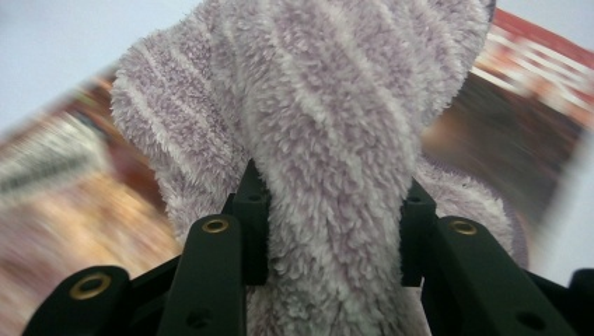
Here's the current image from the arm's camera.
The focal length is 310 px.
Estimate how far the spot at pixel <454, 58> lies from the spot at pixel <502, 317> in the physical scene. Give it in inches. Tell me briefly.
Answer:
roughly 3.1 inches
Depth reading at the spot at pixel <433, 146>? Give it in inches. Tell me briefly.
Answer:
About 5.3 inches.
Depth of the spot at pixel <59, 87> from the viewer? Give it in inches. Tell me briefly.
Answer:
Estimated at 5.4 inches.
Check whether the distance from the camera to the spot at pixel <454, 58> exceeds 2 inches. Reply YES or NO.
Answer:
YES
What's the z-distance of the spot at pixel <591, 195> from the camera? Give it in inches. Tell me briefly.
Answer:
That's 5.5 inches.
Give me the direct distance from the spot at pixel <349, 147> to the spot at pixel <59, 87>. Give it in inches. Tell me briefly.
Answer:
I get 5.5 inches.
